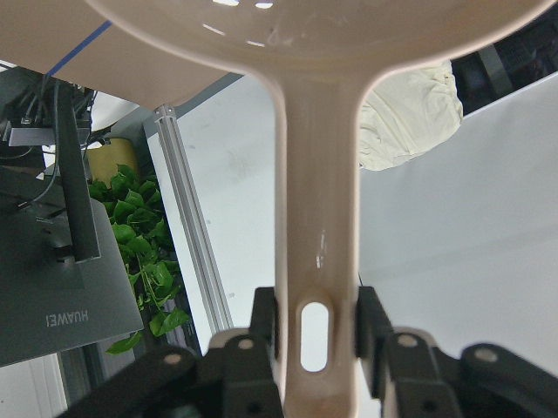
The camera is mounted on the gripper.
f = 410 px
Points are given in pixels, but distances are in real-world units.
the point at x=100, y=286 → the point at x=125, y=375 length: 721 mm
the point at x=520, y=18 → the point at x=299, y=106 length: 82 mm
the point at x=165, y=367 → the point at x=520, y=113 length: 1780 mm
proximity winner the point at x=10, y=57 vs the point at x=520, y=113: the point at x=10, y=57
range to the point at x=299, y=106: 151 mm
distance to the point at x=100, y=286 minus distance to the point at x=165, y=367: 644 mm
closer to camera (the point at x=520, y=18 vs the point at x=125, y=375): the point at x=125, y=375
